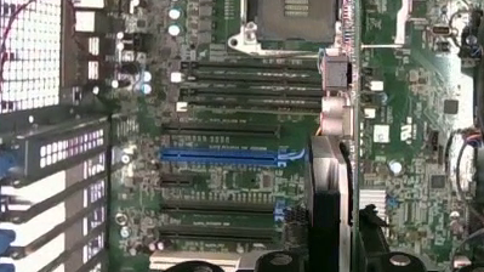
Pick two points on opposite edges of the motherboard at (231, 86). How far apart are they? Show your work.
True span ~ 29.2 cm
Opposite edges: (93, 88), (471, 83)
Span in the image = sqrt((471 - 93)**2 + (88 - 83)**2) = 378 px
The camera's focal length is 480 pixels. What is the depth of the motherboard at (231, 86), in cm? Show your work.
Distance from the camera = focal length * true span / span in the image = 480 * 29.2 / 378 = 37.1 cm
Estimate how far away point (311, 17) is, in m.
0.366
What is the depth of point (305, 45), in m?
0.368
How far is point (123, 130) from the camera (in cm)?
37.3
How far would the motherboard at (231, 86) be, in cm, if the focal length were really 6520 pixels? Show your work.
Distance from the camera = focal length * true span / span in the image = 6520 * 29.2 / 378 = 503.7 cm
